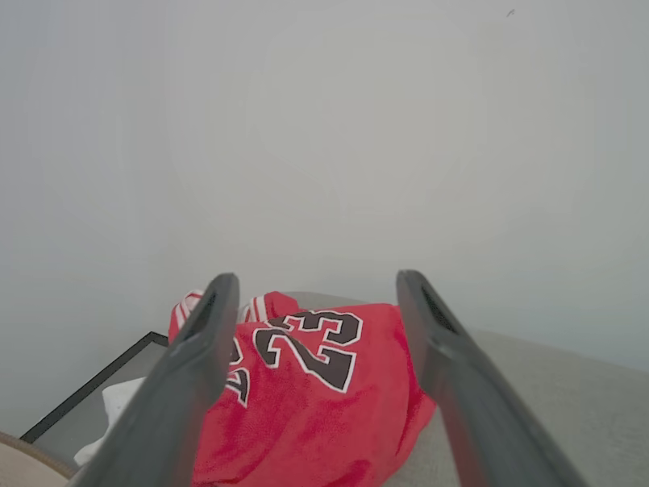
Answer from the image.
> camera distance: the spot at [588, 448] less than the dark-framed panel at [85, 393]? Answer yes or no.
Yes
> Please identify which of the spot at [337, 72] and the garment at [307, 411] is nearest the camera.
The garment at [307, 411]
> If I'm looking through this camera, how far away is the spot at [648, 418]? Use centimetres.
34.8 centimetres
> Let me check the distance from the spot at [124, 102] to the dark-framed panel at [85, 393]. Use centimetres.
58.7 centimetres
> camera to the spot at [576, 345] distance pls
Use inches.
21.9 inches
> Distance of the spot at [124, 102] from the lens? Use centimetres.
68.8 centimetres
